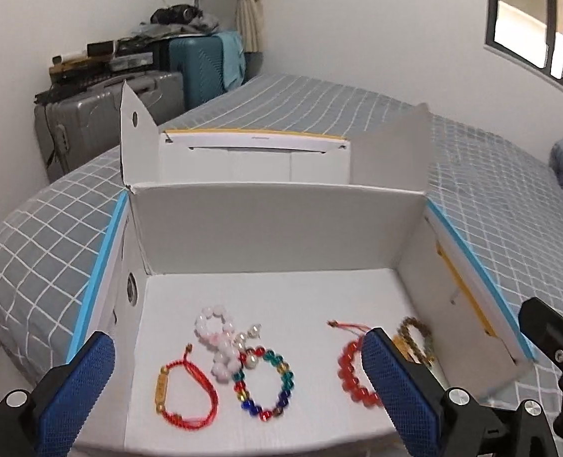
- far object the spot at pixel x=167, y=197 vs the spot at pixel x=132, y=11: the spot at pixel x=132, y=11
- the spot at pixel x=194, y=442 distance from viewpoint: 200 mm
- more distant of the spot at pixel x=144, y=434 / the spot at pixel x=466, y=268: the spot at pixel x=466, y=268
